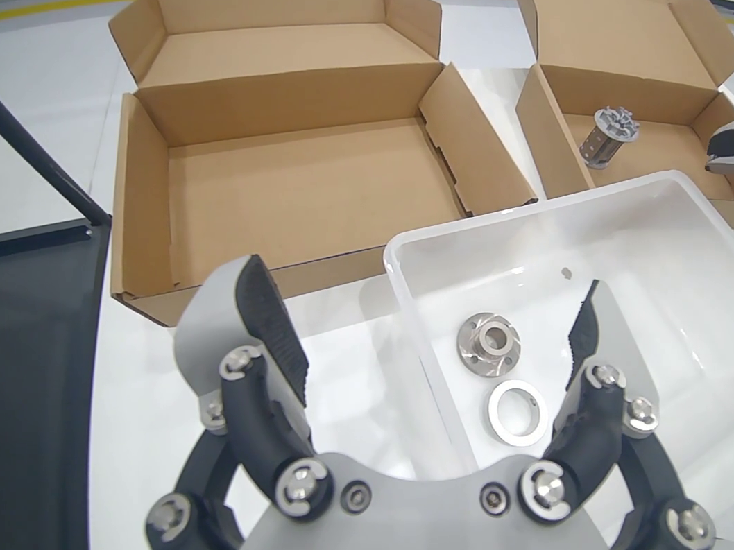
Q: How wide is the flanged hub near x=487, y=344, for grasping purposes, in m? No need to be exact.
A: 0.06
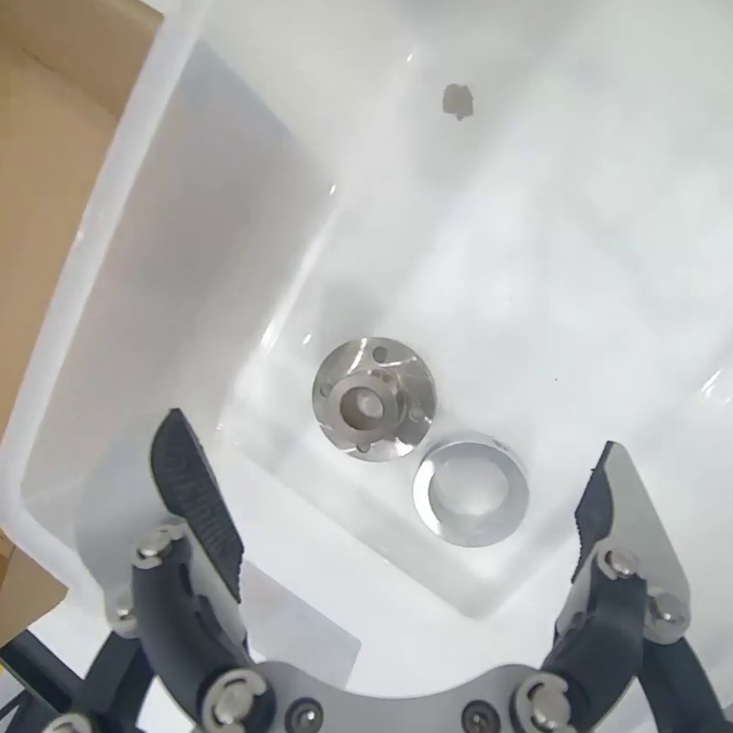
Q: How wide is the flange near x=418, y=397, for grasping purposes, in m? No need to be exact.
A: 0.05
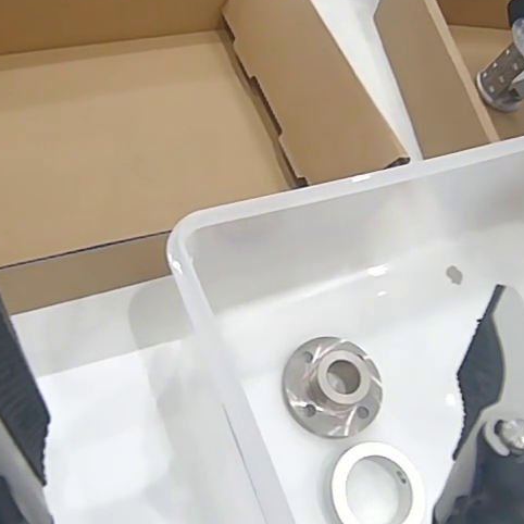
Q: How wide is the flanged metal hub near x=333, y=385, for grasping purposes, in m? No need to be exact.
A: 0.05
